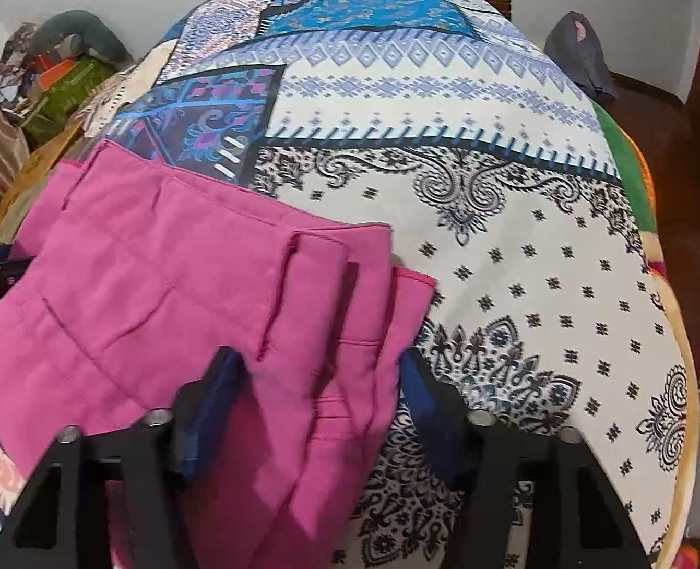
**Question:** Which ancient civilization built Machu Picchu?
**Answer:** Machu Picchu was built by the Inca civilization in what is now Peru.

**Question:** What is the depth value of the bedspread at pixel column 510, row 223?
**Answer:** ~138 millimeters

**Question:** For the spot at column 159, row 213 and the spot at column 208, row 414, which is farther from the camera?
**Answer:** the spot at column 159, row 213

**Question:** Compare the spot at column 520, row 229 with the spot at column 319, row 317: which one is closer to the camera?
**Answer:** the spot at column 319, row 317

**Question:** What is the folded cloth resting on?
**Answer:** It is resting on a patterned cover that looks like a bedspread.

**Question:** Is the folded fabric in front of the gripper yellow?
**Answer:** No, it's pink.

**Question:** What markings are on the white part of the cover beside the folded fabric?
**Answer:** Black paisley, bandana-style motifs

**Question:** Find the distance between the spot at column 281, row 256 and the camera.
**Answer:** ~120 millimeters

